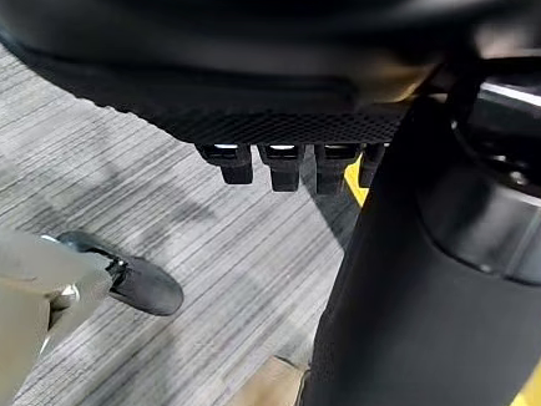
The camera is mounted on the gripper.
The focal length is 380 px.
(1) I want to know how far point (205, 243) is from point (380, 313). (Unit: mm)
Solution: ~579 millimeters
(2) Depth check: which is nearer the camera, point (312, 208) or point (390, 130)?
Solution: point (390, 130)
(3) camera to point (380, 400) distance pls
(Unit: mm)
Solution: ~62 millimeters
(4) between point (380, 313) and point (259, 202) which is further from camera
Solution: point (259, 202)
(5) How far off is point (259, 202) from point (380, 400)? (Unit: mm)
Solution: ~605 millimeters
